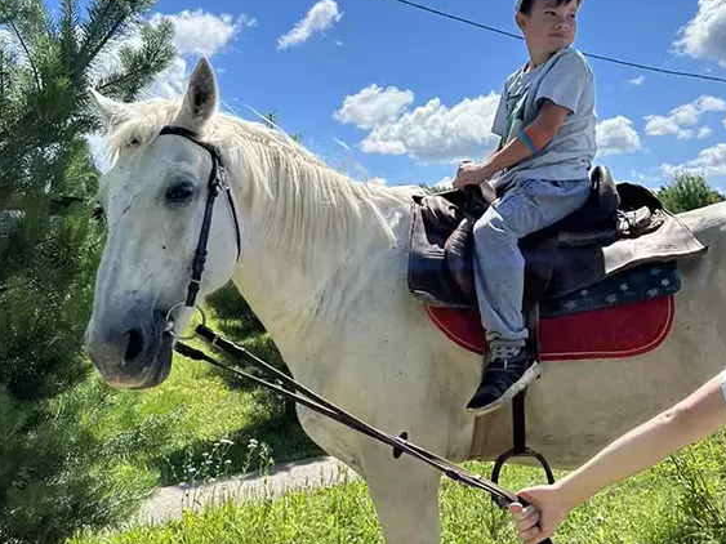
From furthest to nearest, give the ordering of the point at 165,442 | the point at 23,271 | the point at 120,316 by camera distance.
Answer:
the point at 165,442 > the point at 23,271 > the point at 120,316

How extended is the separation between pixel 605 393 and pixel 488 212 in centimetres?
75

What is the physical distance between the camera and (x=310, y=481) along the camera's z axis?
6.26m

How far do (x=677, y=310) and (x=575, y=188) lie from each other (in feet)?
1.82

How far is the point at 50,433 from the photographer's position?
2.93 meters

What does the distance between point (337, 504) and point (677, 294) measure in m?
3.08

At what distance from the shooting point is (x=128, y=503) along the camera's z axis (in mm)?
3298

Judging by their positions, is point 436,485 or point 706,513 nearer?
point 436,485

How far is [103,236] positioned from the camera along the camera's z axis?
3131 mm

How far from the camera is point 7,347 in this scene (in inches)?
114

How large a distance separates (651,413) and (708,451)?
272cm

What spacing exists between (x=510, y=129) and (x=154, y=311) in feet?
5.20

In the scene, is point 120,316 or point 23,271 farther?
point 23,271

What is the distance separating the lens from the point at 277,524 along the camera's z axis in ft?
14.1

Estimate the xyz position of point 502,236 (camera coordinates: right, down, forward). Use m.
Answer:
(0.47, -0.12, 2.26)

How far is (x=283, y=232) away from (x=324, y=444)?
29.7 inches

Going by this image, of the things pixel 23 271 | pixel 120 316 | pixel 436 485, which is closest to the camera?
pixel 120 316

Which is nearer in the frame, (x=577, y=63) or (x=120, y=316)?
(x=120, y=316)

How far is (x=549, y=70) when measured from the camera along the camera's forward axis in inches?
96.3

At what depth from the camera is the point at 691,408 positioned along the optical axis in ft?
4.03

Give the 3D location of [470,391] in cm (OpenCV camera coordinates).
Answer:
(37, 42, 235)

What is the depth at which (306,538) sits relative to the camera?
4121 mm

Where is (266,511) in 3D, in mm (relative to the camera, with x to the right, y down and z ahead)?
(-630, 1565, 4486)
